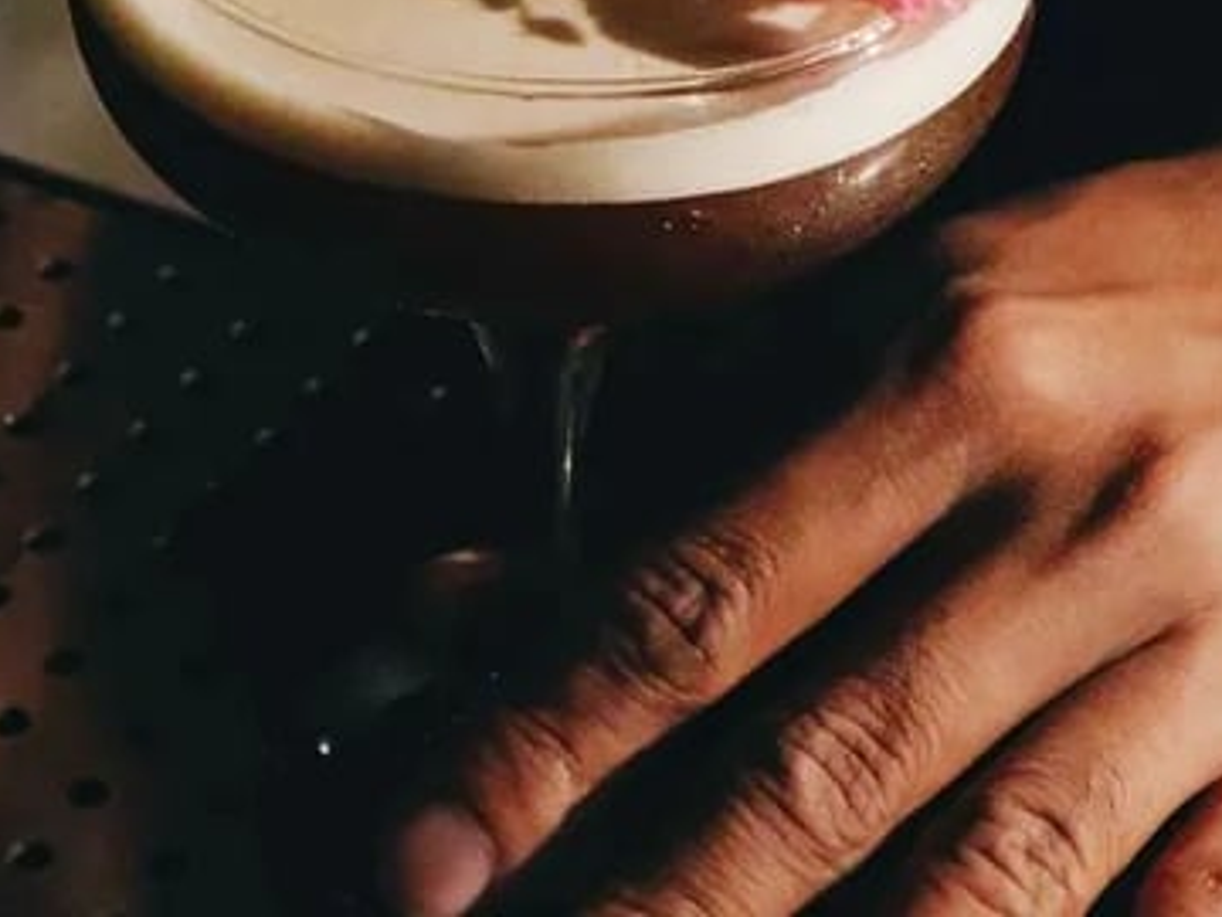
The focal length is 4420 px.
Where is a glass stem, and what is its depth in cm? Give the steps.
Position in the image: (551, 409)
Opposite edges: (538, 331), (571, 565)
Apparent size = sqrt((571 - 538)^2 + (565 - 331)^2) = 236 px
Real size: about 2.5 cm
Depth = focal length * real size / apparent size = 4420 * 2.5 / 236 = 46.8 cm
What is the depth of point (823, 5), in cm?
42.8
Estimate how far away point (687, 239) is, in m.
0.423
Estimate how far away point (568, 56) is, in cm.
41.8
